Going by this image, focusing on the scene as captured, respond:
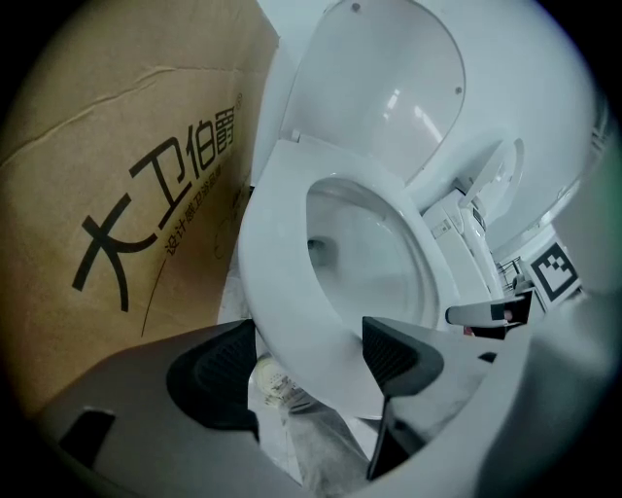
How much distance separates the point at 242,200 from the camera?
0.510 meters

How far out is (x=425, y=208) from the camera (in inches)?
29.27

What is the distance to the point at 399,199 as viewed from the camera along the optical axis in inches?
11.71

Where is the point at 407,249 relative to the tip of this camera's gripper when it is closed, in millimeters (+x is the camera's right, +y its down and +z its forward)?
(210, -50, 182)

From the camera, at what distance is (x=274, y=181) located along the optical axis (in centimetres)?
17.9

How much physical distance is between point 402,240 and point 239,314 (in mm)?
530

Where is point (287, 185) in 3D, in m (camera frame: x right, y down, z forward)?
(-0.029, -0.082, 0.182)

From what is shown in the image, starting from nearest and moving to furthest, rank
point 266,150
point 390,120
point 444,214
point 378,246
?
point 390,120
point 378,246
point 266,150
point 444,214

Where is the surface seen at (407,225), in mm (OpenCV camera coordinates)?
(211, -49, 280)

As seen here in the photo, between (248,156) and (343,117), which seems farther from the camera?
(248,156)

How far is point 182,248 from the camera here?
0.169 meters

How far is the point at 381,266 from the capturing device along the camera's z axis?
32.8 cm

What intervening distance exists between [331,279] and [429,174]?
71.2 cm

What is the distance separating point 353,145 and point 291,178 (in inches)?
7.74

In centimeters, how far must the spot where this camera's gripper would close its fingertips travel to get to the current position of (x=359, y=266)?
28.1

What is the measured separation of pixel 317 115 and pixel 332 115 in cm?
3.0

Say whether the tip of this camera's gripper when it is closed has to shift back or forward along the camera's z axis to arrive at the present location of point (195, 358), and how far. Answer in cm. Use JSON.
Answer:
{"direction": "back", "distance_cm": 6.9}

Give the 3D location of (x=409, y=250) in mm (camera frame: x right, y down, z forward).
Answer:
(219, 5, 286)

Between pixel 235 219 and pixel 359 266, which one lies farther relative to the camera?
pixel 235 219

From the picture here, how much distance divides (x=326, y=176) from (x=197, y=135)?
0.651ft

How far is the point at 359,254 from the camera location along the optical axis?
1.236 feet

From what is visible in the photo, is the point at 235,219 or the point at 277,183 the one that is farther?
the point at 235,219

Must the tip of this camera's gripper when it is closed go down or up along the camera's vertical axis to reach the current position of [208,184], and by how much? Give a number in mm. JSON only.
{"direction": "up", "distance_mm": 162}

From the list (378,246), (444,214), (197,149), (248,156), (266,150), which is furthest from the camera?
(444,214)

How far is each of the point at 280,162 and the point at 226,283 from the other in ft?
1.438

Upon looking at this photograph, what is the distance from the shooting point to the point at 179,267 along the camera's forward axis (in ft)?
0.546

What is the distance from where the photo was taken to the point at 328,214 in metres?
0.387
